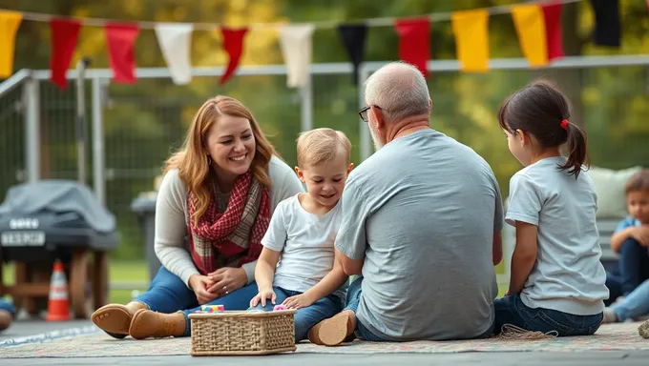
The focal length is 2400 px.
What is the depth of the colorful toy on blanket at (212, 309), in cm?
1003.1
